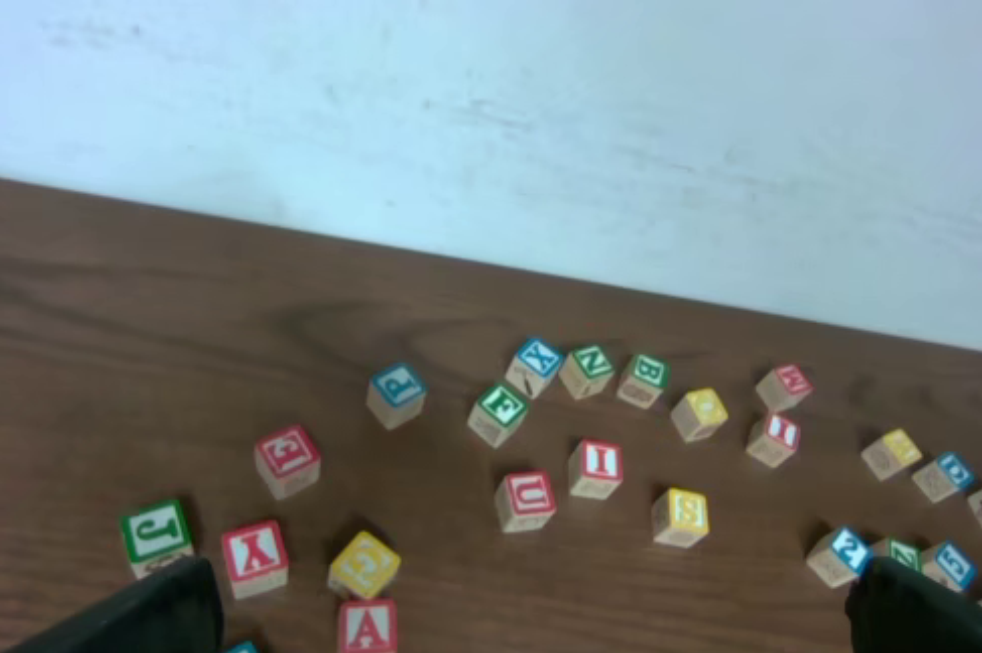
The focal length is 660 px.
Query: Would the blue-faced cube at (398, 392) turn out too wide for fingers spreading to 8.9 centimeters? Format: JSON
Result: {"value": false}
Query: Going from the block at (251, 545) to the yellow cube at (361, 571), what are the camera-frame left/right, up/down and forward/back distances? (in centimetres) Positive means right and up and forward. Format: JSON
Result: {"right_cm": 6.0, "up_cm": -1.8, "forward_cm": 1.0}
Query: Quick check: is the yellow cube at (361, 571) more than 5 centimeters wide? Format: JSON
Result: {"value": false}
Query: To get the yellow cube at (361, 571) onto the blue-faced cube at (398, 392), is the required image direction down or up? Format: JSON
Result: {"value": "up"}
